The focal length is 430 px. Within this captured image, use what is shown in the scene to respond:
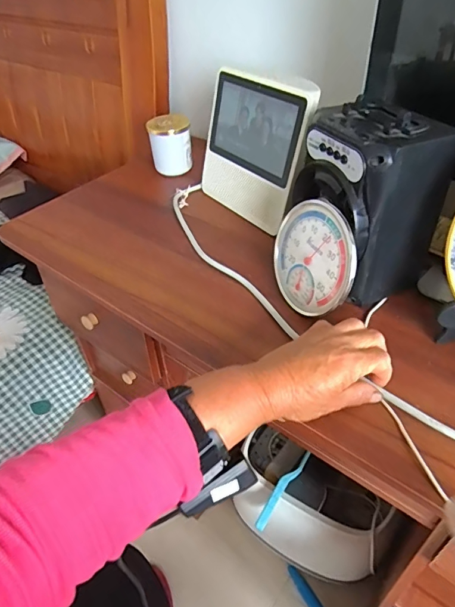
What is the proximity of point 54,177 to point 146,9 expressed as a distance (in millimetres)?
636

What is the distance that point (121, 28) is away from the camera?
0.79 m

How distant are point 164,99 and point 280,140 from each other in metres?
0.42

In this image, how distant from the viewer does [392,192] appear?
0.41 metres

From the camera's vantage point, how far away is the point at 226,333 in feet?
1.58

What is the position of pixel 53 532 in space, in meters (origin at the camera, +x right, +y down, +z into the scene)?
(-0.111, 0.146, 0.276)

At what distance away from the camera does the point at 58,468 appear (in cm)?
29.3

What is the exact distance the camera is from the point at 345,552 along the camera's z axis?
793mm

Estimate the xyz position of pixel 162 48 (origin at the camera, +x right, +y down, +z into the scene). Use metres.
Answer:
(-0.121, -0.472, 0.800)

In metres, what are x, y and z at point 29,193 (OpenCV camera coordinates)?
(-0.454, -0.252, 0.988)

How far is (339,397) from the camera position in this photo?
0.38 meters

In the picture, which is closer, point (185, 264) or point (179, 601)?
point (185, 264)

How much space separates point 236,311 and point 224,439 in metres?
0.18

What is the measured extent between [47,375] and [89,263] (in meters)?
0.36

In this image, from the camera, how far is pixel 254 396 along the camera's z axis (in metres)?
0.36

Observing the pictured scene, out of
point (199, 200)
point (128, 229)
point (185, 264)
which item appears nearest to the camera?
point (185, 264)

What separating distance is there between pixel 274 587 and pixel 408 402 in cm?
70.6

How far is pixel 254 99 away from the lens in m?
0.58

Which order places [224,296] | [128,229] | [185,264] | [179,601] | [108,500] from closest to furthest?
[108,500]
[224,296]
[185,264]
[128,229]
[179,601]

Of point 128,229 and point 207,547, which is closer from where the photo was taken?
point 128,229

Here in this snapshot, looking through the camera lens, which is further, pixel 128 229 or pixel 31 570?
pixel 128 229

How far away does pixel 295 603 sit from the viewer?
2.881 ft

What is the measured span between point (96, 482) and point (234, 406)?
0.382 ft
